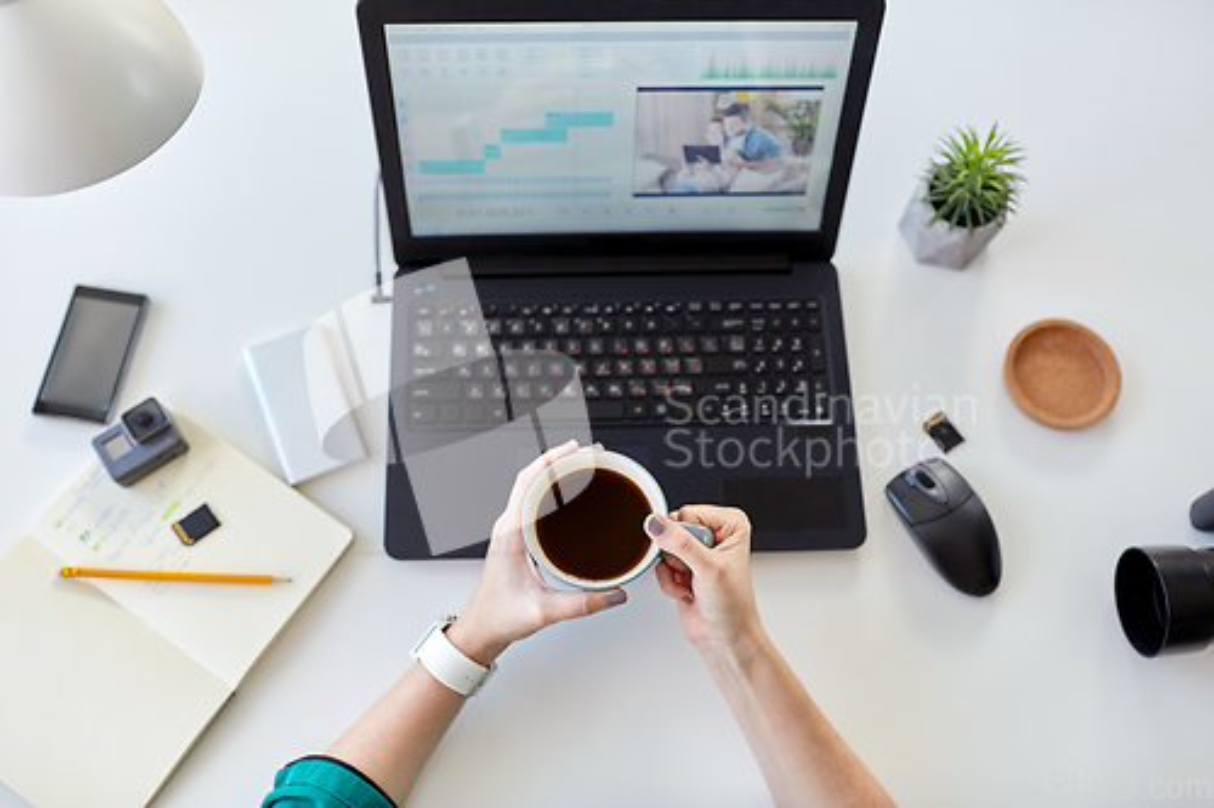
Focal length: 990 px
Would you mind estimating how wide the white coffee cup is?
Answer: 93 millimeters
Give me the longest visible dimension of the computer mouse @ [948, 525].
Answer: 117 millimeters
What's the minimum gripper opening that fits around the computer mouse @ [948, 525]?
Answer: 59 millimeters
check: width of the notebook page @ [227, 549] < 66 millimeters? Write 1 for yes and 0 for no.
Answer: 0
